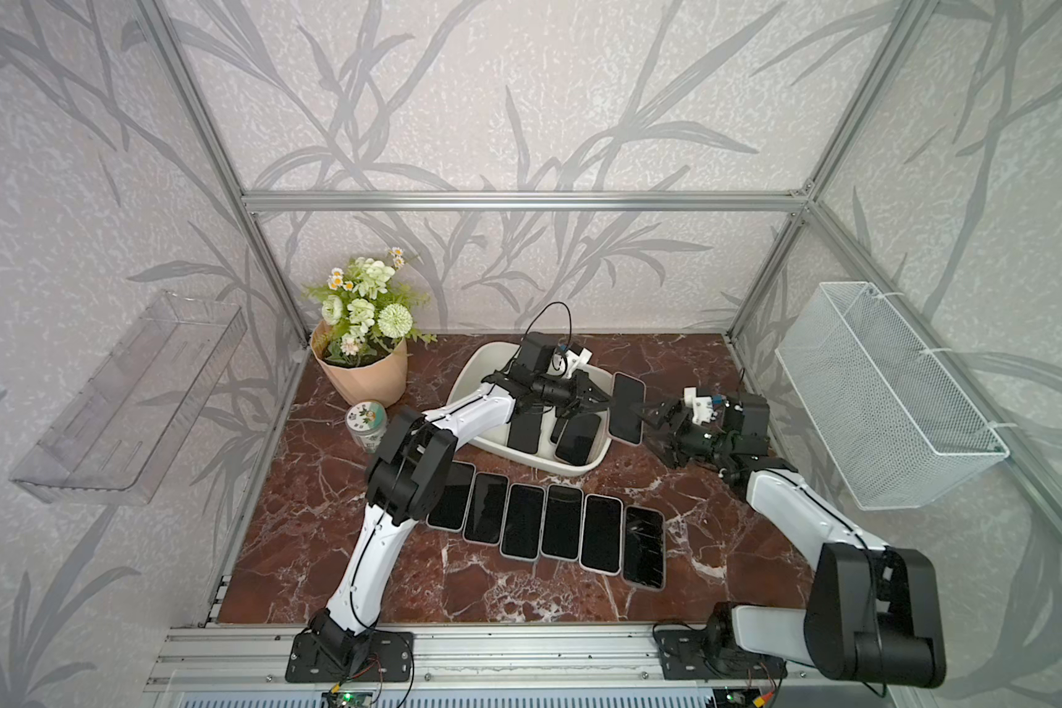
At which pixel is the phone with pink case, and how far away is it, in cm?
(486, 508), 57.2 cm
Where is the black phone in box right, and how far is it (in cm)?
(576, 443), 116.3 cm
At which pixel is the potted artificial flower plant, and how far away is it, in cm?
(360, 345), 94.9 cm
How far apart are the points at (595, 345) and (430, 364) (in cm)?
43.8
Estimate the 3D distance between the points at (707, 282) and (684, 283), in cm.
5.6
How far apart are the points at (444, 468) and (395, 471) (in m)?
0.072
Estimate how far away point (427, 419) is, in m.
0.619
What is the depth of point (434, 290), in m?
1.168
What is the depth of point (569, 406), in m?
0.850
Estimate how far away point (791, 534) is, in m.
0.543
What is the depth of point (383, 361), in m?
0.934
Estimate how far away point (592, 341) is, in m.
1.215
